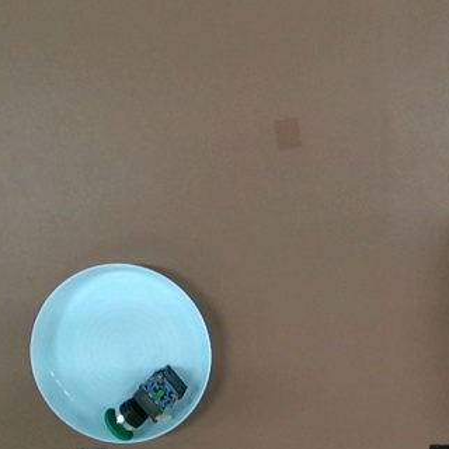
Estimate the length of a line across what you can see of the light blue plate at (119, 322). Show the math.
True span ~ 18.4 cm
Edge pixels: (31, 353), (211, 353)
Apparent span = 211 - 31 = 180 px
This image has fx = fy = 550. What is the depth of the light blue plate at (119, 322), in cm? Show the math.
Distance from the camera = focal length * true span / apparent span = 550 * 18.4 / 180 = 56.2 cm
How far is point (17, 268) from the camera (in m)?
0.562
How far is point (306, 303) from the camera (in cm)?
55.8
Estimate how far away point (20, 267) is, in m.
0.562
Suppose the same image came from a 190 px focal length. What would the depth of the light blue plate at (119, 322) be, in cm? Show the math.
Distance from the camera = focal length * true span / apparent span = 190 * 18.4 / 180 = 19.4 cm
